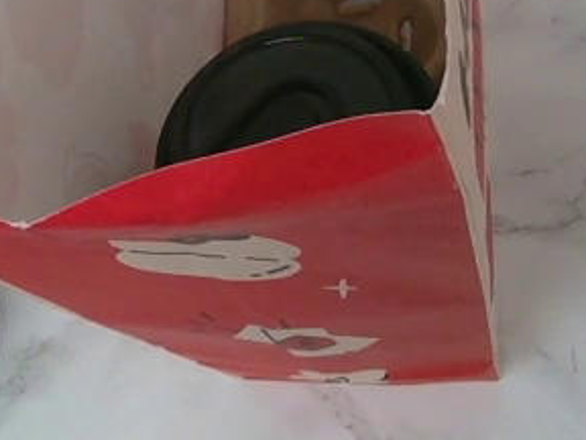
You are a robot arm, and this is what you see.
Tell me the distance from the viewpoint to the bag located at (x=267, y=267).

0.169 m

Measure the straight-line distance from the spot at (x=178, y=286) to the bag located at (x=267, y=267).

0.028 m

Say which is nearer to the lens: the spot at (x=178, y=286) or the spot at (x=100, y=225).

the spot at (x=100, y=225)

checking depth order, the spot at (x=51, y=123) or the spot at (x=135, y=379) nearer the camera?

the spot at (x=51, y=123)

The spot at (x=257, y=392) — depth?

0.357 m

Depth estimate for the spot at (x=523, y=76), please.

0.367 m

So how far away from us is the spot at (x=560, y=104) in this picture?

0.359 m

